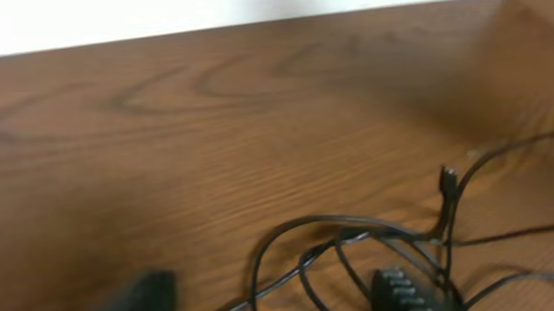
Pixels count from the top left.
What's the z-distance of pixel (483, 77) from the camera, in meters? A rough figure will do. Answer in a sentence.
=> The camera is separated from pixel (483, 77) by 0.58 meters.
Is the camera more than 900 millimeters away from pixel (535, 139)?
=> No
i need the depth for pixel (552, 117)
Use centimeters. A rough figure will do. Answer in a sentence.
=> The camera sees pixel (552, 117) at a depth of 55 centimeters.
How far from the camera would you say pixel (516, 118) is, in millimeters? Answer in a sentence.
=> The depth of pixel (516, 118) is 528 millimeters.
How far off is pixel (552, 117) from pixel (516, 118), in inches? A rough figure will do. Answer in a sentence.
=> Between pixel (516, 118) and pixel (552, 117), the distance is 3 inches.
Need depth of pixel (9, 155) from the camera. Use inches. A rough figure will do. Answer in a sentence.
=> Pixel (9, 155) appears at a camera distance of 12 inches.
